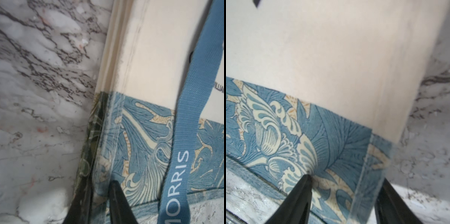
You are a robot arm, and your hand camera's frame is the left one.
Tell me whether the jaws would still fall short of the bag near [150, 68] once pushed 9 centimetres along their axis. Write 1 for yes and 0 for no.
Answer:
0
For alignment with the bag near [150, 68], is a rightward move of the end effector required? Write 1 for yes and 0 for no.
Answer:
1
